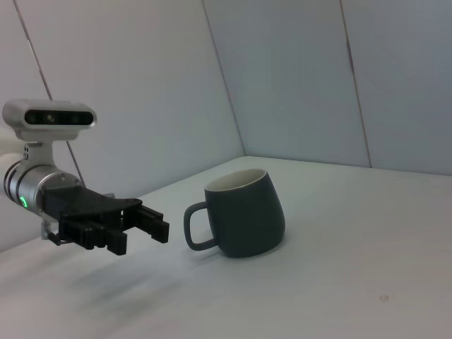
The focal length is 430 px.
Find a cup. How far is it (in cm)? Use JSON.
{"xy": [247, 215], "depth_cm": 49.7}
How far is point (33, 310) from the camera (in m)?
0.525
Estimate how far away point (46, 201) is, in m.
0.470
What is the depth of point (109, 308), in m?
0.482
